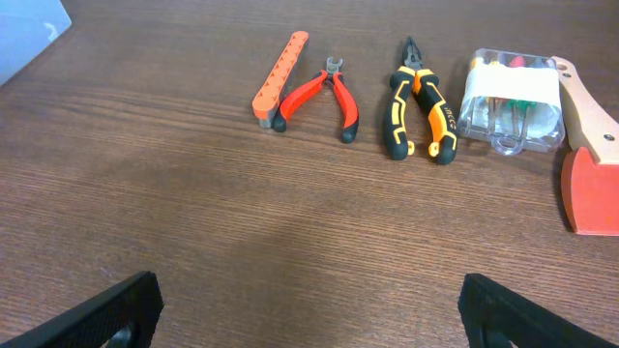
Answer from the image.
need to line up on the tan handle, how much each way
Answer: 22.4 centimeters to the right and 0.3 centimeters up
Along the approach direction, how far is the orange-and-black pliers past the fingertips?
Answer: ~22.2 centimeters
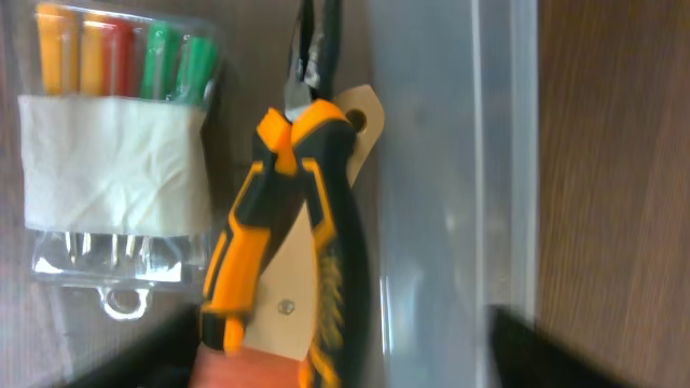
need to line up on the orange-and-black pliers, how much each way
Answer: 1.5 centimeters to the left and 3.3 centimeters up
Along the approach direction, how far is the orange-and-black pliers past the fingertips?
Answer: ~6.6 centimeters
